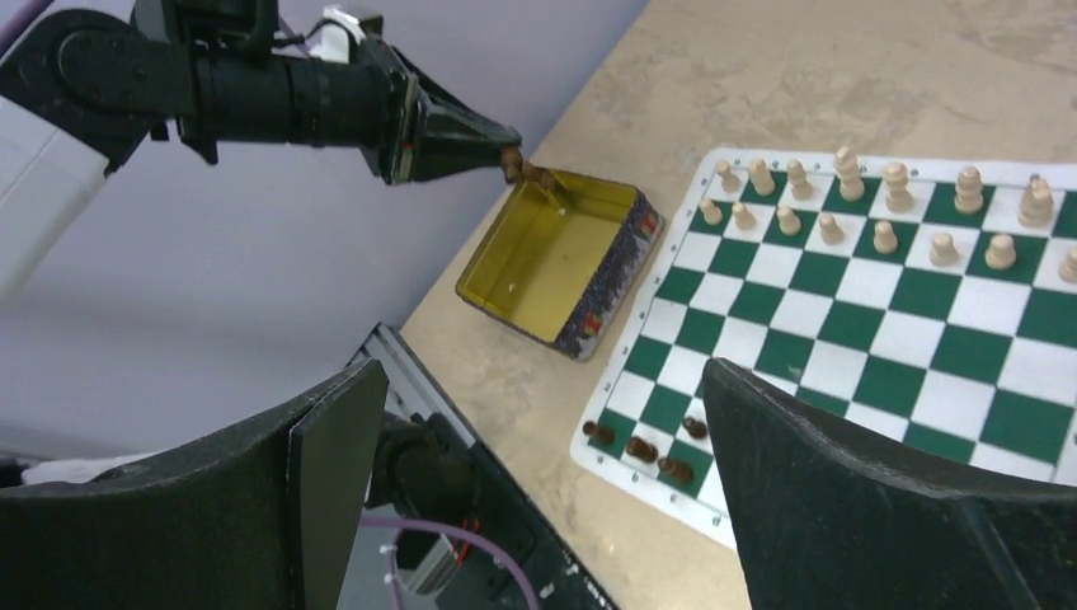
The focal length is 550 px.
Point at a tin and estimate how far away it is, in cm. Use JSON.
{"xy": [559, 261], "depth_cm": 60.5}
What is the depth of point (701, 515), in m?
0.42
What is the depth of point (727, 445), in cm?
12.9
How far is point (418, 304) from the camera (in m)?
0.73
